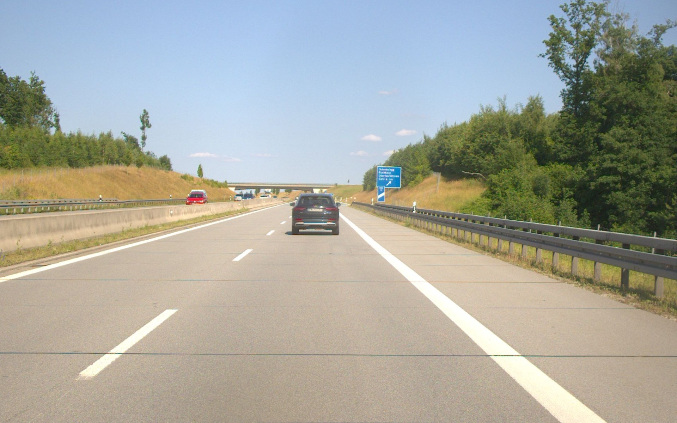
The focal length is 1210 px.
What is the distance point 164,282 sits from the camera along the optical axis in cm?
2053

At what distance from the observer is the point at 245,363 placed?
10904mm

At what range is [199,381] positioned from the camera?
9791 mm

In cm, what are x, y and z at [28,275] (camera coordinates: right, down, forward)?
(-561, 124, 2199)

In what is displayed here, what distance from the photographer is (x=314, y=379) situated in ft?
33.0

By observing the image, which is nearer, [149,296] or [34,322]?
[34,322]

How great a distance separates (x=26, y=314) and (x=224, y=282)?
602 cm

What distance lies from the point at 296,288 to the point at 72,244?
1344 centimetres

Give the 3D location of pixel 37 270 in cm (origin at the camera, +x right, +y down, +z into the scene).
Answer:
(-573, 122, 2321)

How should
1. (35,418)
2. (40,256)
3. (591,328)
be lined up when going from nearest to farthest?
(35,418) → (591,328) → (40,256)

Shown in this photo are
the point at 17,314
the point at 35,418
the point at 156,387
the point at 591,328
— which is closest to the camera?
the point at 35,418

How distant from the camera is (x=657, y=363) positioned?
440 inches

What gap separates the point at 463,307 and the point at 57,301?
559 centimetres

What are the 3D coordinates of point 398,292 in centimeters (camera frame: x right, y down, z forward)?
(99, 133, 1905)

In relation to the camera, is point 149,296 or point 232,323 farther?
point 149,296

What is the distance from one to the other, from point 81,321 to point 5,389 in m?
4.91

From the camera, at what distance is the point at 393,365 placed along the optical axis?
10872 mm

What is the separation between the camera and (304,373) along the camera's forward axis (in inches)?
406

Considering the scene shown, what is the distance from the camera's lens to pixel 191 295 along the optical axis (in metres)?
18.1

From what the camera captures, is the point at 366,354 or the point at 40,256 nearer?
the point at 366,354

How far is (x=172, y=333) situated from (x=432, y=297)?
5994 mm

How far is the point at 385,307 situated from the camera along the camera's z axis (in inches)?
645

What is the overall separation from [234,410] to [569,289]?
39.2 ft
